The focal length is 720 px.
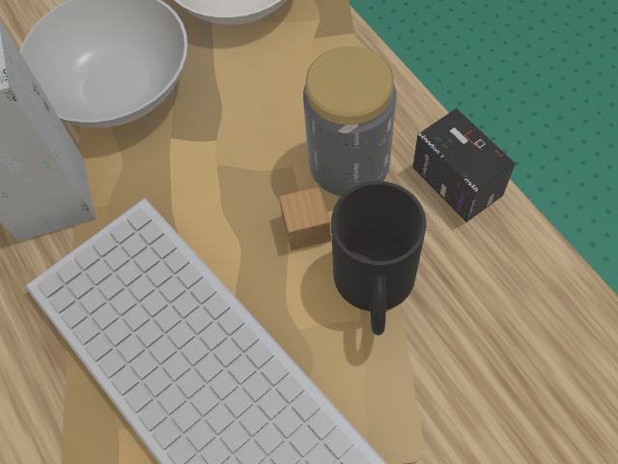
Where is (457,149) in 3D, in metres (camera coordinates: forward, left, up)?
(0.625, -0.128, 0.071)

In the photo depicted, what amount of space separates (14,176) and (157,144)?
0.519ft

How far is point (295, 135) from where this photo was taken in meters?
0.706

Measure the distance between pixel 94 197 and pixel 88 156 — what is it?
49 millimetres

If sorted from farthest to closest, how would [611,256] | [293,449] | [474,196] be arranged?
[611,256], [474,196], [293,449]

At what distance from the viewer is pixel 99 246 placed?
641 millimetres

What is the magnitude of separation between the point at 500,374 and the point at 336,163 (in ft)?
0.725

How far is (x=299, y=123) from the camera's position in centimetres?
71.2

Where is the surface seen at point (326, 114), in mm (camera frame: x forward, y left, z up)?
(566, -14, 92)

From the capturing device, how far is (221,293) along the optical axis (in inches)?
24.35

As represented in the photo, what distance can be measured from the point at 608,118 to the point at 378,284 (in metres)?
1.149

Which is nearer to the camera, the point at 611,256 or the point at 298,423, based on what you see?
the point at 298,423

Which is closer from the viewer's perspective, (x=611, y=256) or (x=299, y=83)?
(x=299, y=83)

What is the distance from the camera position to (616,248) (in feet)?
4.478

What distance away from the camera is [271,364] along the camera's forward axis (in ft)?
1.919

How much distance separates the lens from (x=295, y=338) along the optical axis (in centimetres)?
61.2

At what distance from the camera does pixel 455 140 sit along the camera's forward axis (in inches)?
24.77
